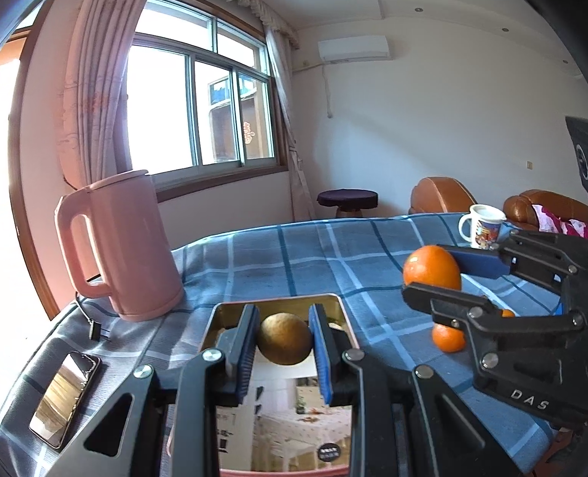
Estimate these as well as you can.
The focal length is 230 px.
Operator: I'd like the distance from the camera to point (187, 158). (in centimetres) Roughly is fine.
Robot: It's roughly 134 cm from the lens.
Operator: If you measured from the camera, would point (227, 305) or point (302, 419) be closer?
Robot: Point (302, 419) is in front.
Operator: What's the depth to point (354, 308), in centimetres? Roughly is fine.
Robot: I'd say 31 cm.
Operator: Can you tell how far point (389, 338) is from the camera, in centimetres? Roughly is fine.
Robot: The camera is 24 cm from point (389, 338).
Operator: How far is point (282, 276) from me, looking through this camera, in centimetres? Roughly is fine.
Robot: I'd estimate 40 cm.
